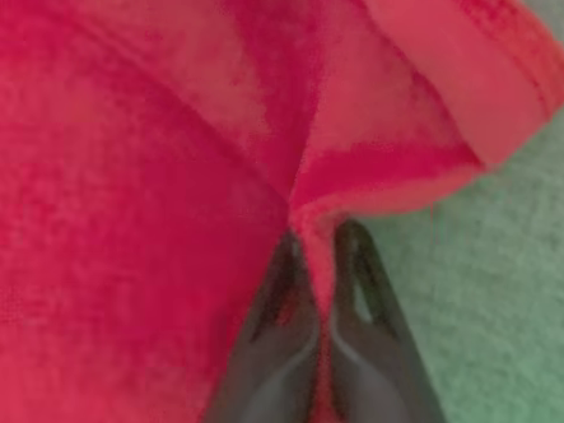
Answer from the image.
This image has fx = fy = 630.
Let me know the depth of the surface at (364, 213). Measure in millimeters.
95 mm

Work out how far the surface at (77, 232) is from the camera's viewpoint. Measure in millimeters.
102 mm

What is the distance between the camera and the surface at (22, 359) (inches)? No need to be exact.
4 in

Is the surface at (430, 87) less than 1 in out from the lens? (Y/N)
N

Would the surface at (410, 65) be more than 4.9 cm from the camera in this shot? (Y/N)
Y

